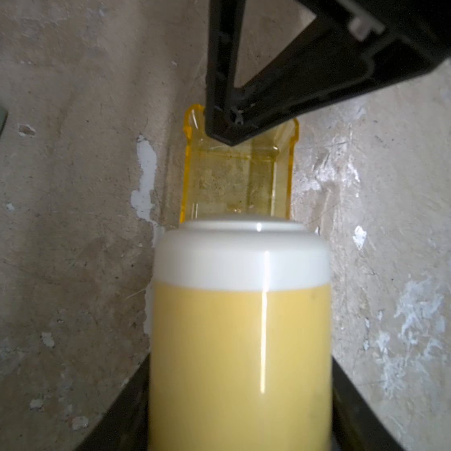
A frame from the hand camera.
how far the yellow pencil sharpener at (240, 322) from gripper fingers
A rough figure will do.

Roughly 4 centimeters.

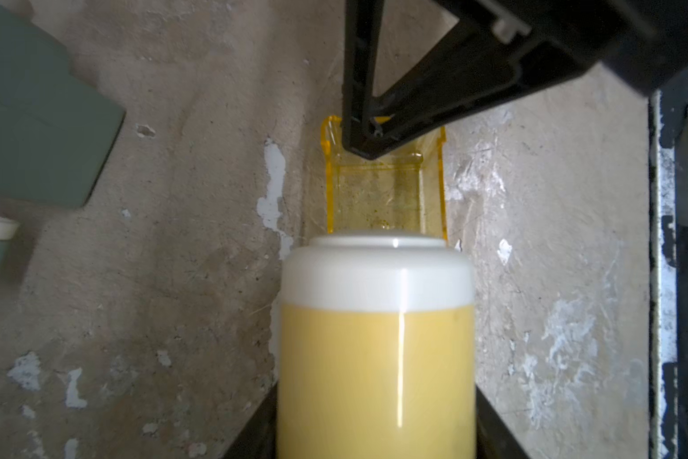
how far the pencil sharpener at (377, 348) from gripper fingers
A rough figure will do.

Roughly 5 centimeters.

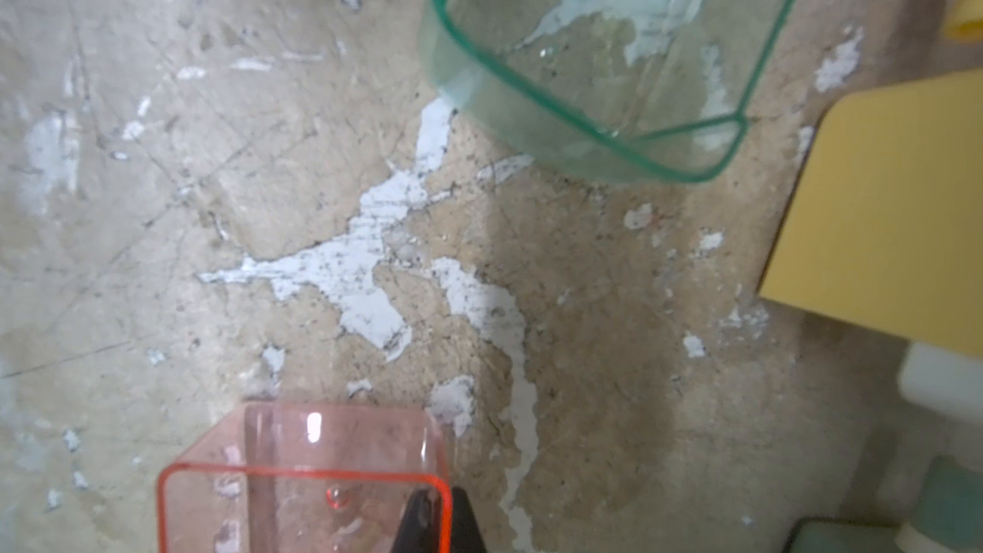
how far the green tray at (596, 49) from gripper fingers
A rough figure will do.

Roughly 11 centimeters.

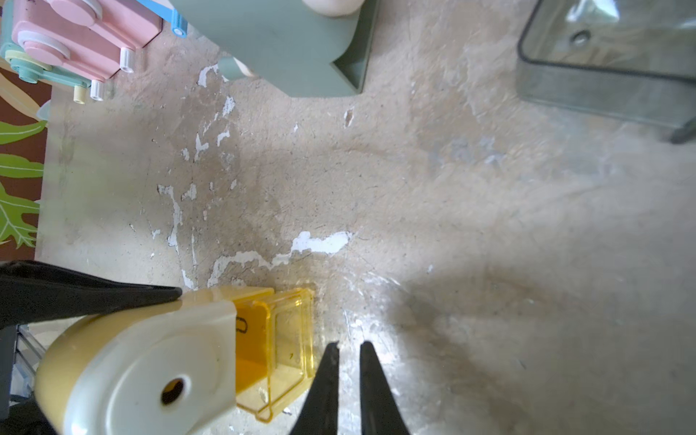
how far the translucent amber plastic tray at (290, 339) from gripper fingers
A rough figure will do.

Roughly 5 centimeters.

